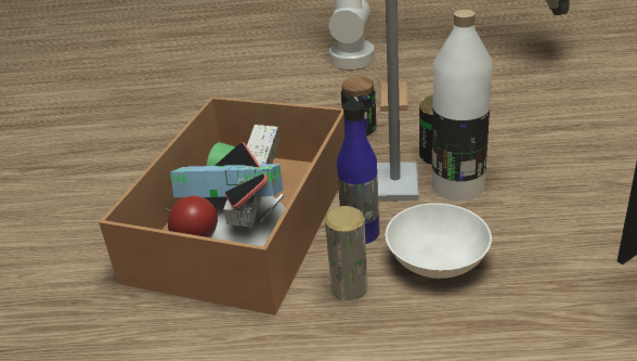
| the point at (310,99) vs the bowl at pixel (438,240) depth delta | 414 millimetres |
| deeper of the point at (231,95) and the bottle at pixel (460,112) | the point at (231,95) |
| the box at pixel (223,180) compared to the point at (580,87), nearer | the box at pixel (223,180) |
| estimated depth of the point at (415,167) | 1244 millimetres |
